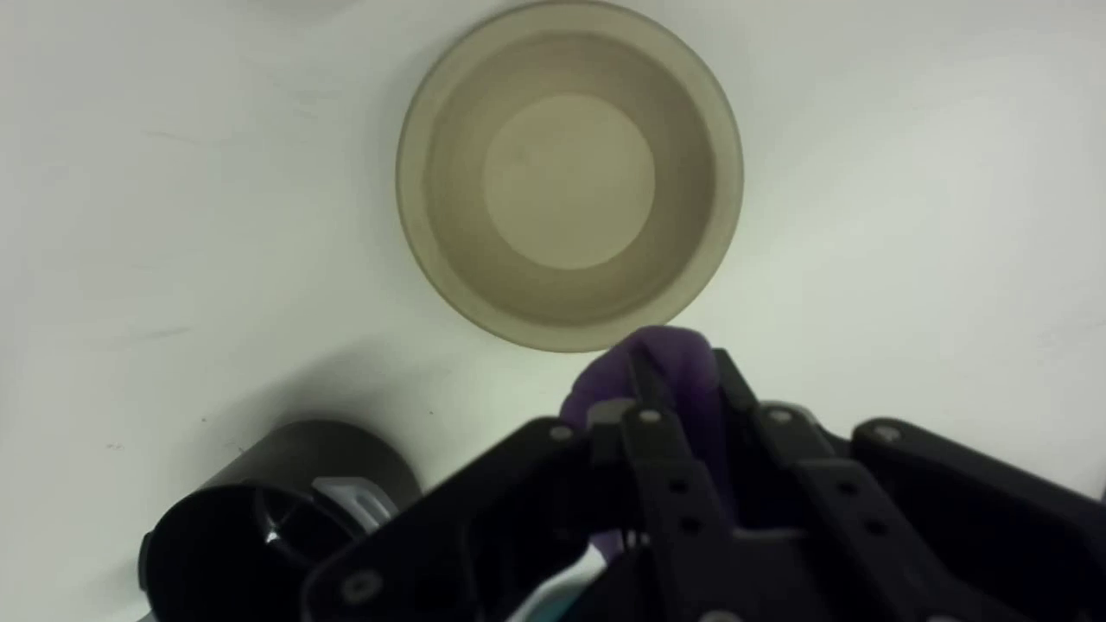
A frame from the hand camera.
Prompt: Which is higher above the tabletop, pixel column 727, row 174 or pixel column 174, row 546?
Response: Pixel column 174, row 546 is higher.

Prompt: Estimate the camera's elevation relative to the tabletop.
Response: It's 13.0 inches up.

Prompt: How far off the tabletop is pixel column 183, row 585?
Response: It's 2.8 inches up.

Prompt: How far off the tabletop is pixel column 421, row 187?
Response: Its height is 1.5 inches.

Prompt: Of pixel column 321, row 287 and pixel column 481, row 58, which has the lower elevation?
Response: Pixel column 321, row 287 is lower.

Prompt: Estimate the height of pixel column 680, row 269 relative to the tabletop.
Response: It's 1.4 inches up.

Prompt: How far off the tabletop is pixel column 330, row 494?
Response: Its height is 3.3 inches.

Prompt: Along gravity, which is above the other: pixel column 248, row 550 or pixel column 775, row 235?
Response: Pixel column 248, row 550 is higher.

